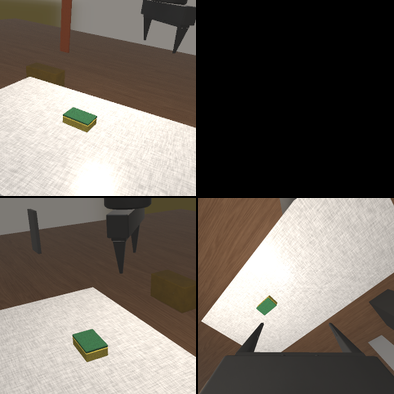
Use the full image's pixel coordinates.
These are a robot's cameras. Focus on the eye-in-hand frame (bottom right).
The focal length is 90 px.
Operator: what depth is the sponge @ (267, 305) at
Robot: 417 mm
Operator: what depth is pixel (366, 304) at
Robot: 1247 mm
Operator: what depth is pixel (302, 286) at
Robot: 420 mm
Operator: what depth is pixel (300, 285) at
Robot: 418 mm
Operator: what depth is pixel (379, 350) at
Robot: 1417 mm
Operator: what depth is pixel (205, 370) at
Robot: 1700 mm
